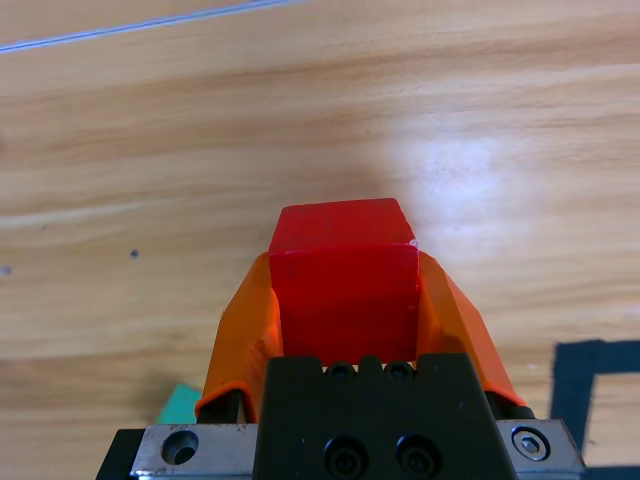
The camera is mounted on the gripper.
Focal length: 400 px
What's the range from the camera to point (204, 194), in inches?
6.5

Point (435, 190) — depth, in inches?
6.2

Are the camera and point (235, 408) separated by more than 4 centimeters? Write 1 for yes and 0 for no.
1

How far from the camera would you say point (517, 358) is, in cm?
18.6

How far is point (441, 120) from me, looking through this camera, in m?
0.147

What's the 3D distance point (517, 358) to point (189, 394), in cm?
16.7

